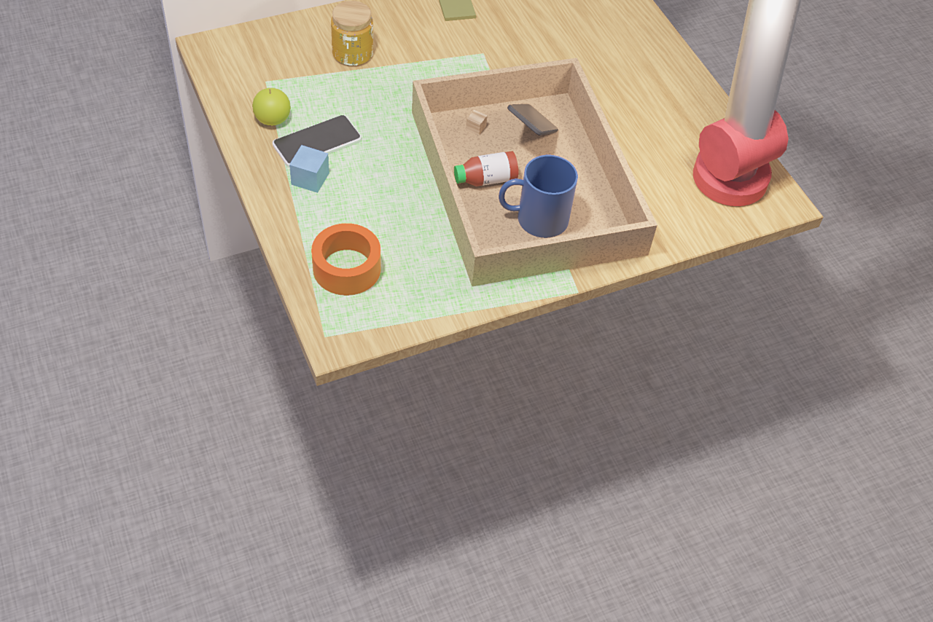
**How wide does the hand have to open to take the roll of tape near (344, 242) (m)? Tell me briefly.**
About 0.11 metres.

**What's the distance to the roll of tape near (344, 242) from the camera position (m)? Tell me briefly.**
Somewhere near 1.83 metres.

